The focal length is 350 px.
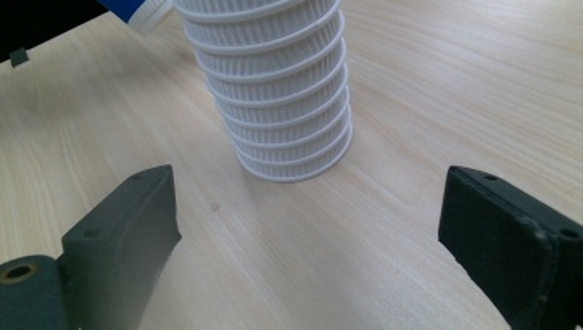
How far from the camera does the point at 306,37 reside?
0.497 feet

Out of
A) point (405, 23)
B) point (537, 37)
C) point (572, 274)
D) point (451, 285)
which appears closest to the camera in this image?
point (572, 274)

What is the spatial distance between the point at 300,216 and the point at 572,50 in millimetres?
219

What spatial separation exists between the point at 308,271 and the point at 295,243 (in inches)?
0.66

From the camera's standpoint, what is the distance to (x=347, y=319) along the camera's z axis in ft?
0.515

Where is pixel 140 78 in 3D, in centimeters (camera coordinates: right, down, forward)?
(-14.5, -8.4, 32.9)

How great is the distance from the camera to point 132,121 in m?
0.286

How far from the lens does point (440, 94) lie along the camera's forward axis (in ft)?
0.785

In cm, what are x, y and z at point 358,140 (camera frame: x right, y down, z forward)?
(4.2, -1.5, 22.5)

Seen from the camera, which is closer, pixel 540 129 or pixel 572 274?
pixel 572 274

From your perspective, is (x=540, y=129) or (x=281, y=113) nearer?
(x=281, y=113)

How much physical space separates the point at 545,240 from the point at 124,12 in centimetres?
30.8

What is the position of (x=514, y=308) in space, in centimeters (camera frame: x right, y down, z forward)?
(4.7, 3.0, 7.5)

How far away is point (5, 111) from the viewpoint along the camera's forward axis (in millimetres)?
343

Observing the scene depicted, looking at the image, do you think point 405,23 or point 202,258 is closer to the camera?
point 202,258

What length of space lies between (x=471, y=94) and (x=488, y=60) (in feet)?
0.132

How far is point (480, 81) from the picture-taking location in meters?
0.240

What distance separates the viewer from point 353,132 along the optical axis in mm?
231

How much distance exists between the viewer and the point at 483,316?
0.488 feet

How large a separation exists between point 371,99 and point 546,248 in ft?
0.634

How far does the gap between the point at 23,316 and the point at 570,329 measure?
0.095 meters

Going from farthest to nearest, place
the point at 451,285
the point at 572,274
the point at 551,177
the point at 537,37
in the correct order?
the point at 537,37 → the point at 551,177 → the point at 451,285 → the point at 572,274

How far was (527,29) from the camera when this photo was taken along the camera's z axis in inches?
10.51
